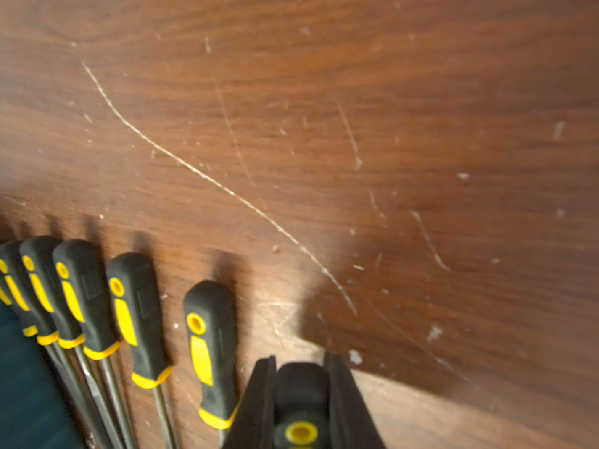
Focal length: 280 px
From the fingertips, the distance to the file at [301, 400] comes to 0.02 meters.
